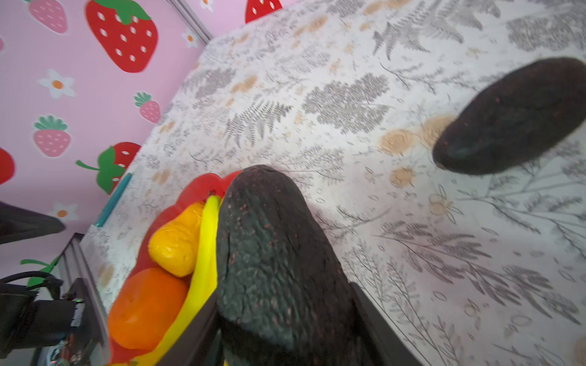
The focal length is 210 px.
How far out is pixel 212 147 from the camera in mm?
401

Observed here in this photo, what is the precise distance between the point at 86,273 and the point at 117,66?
1.718ft

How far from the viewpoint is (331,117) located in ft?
0.898

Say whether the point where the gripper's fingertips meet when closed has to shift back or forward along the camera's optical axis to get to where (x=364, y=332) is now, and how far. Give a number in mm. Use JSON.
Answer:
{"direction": "back", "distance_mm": 22}

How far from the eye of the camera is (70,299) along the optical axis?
396 mm

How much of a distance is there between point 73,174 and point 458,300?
2.717ft

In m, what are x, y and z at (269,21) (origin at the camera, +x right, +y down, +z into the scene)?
(-0.053, -0.383, 0.531)

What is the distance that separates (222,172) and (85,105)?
1.698ft

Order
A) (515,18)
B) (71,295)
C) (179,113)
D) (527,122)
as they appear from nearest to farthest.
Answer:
1. (527,122)
2. (515,18)
3. (71,295)
4. (179,113)

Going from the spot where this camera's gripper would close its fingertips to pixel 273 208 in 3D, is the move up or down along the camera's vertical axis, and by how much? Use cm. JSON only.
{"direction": "up", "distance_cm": 4.0}

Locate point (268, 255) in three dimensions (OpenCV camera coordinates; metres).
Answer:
(-0.007, 0.024, 0.070)

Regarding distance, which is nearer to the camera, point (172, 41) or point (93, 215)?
point (93, 215)

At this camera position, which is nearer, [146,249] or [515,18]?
[515,18]

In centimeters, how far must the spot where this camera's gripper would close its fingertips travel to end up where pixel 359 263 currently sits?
10.8

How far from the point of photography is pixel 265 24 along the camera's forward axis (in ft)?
1.754

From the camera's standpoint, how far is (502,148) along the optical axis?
0.434 ft

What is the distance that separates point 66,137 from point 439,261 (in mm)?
814

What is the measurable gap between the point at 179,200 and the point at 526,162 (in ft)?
1.147

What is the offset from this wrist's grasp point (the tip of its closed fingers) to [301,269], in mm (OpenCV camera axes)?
(3, -23, -27)

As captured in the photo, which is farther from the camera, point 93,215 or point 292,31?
point 93,215

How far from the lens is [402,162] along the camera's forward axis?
200mm

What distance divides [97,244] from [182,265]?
1.362 ft

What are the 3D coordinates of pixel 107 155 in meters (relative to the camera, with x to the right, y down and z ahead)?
(-0.541, -0.066, 0.609)

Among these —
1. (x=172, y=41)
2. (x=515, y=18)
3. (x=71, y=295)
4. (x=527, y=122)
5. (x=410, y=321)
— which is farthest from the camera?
(x=172, y=41)

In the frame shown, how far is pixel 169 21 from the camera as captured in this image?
67.9 cm

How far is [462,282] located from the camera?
0.143 metres

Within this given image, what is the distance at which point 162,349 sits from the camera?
0.184 m
